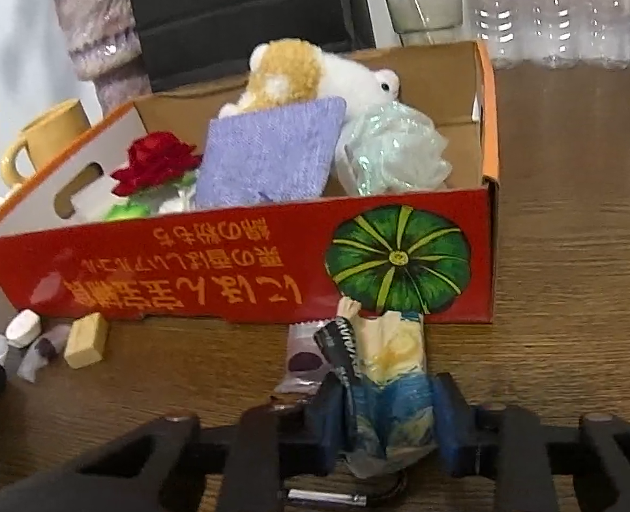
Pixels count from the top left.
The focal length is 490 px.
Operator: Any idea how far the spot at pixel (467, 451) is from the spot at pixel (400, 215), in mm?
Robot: The Euclidean distance from the spot at pixel (467, 451) to the spot at pixel (400, 215) measures 105 mm.
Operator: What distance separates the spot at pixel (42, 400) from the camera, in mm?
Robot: The distance from the camera to the spot at pixel (42, 400) is 242 mm.
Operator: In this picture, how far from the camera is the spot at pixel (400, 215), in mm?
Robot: The spot at pixel (400, 215) appears at a camera distance of 177 mm.
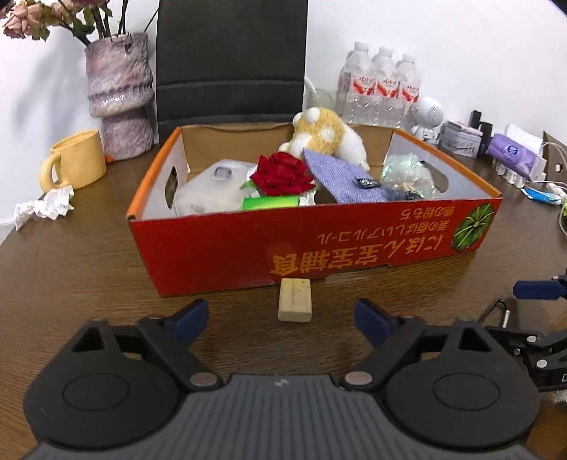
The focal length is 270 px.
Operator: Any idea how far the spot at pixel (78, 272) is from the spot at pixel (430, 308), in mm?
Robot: The Euclidean distance from the spot at pixel (78, 272) to the spot at pixel (430, 308) measures 314 mm.
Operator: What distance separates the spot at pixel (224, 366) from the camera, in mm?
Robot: The distance from the camera to the spot at pixel (224, 366) is 146 mm.
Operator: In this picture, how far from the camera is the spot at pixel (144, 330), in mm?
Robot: The spot at pixel (144, 330) appears at a camera distance of 80 mm.
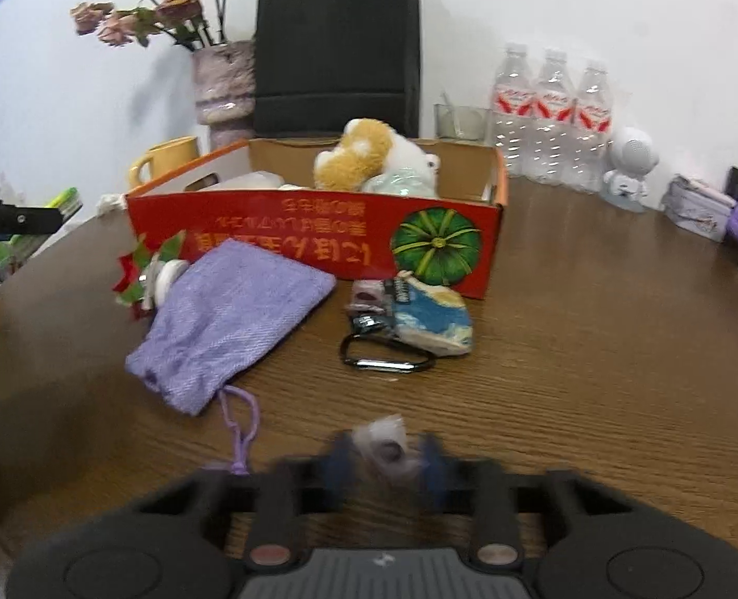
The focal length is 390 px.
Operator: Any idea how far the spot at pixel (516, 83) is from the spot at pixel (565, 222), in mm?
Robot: The Euclidean distance from the spot at pixel (516, 83) to the spot at pixel (565, 222) measures 251 mm.
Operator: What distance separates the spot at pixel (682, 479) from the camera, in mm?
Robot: The distance from the camera to the spot at pixel (682, 479) is 137 mm.
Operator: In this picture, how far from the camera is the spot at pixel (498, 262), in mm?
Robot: The spot at pixel (498, 262) appears at a camera distance of 322 mm.
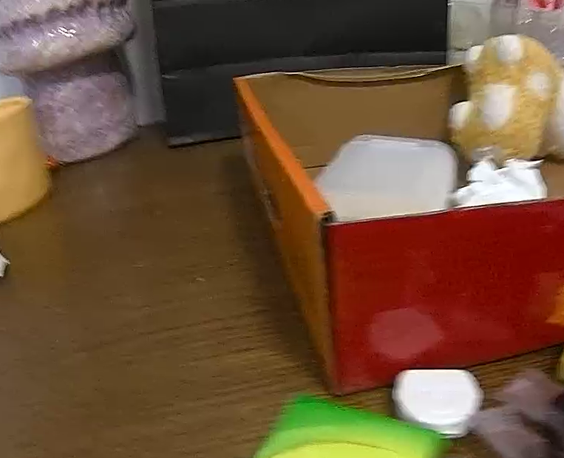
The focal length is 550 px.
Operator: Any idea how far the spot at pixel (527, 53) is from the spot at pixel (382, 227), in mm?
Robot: The Euclidean distance from the spot at pixel (527, 53) to the spot at pixel (382, 227) measures 242 mm.
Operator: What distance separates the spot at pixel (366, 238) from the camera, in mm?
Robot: The distance from the camera to the spot at pixel (366, 238) is 160 mm.
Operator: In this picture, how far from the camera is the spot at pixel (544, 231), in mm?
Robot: The spot at pixel (544, 231) appears at a camera distance of 170 mm.
